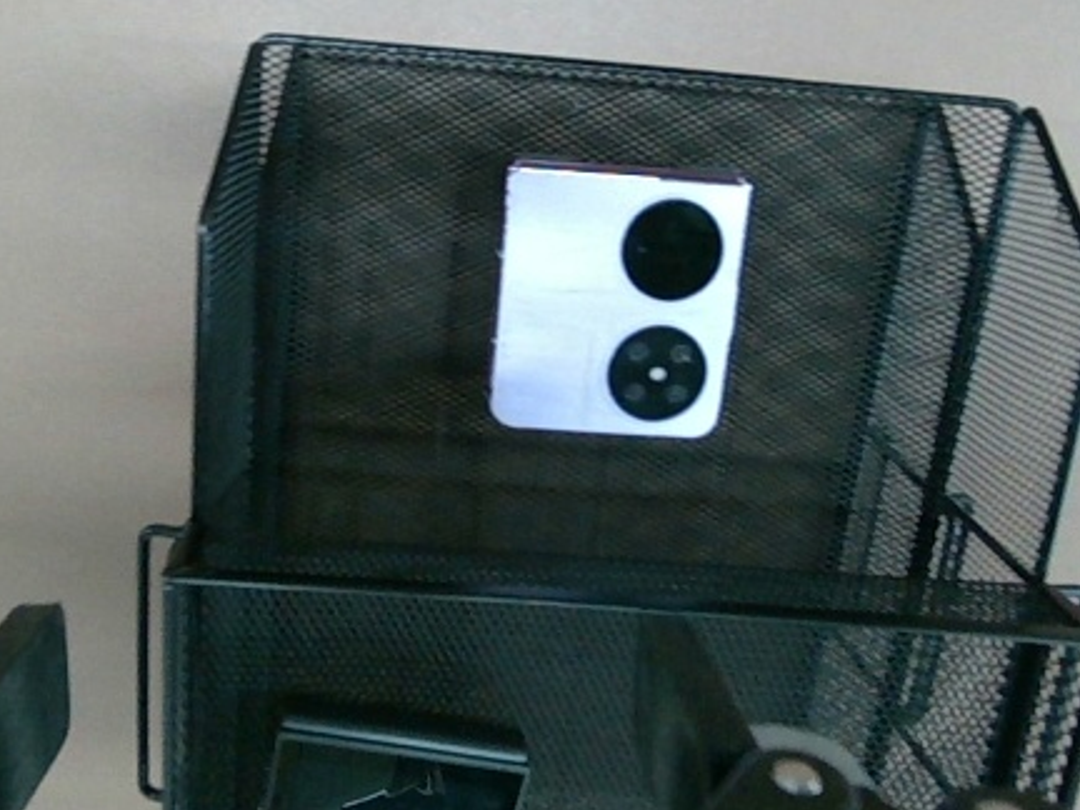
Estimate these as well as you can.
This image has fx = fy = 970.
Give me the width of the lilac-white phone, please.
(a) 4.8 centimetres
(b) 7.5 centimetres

(b) 7.5 centimetres

